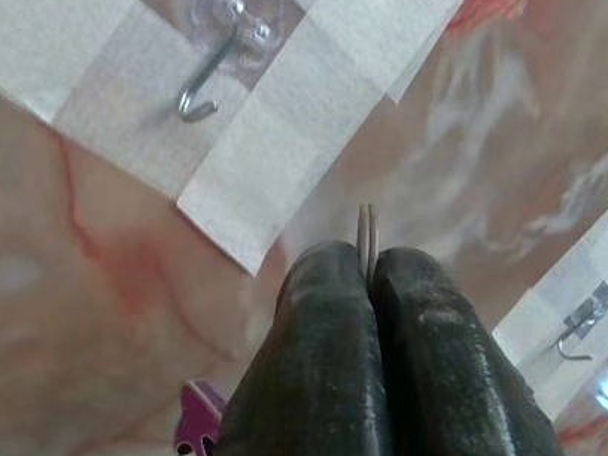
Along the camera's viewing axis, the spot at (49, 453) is 16 centimeters out.
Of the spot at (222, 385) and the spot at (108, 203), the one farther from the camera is the spot at (222, 385).
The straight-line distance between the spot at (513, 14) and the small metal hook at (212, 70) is 9 centimeters.
